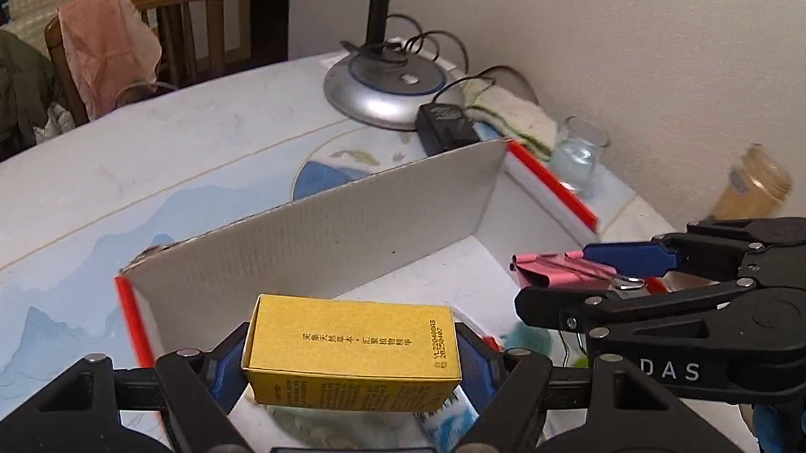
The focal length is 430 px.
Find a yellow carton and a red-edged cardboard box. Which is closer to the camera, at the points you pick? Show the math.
Yellow carton: at (352, 353), depth ≈ 12.7 cm
Red-edged cardboard box: at (335, 226), depth ≈ 26.9 cm
Compare the depths: 12.7 < 26.9
Answer: yellow carton
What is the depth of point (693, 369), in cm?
8.8
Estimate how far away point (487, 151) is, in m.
0.301
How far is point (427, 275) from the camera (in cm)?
34.8
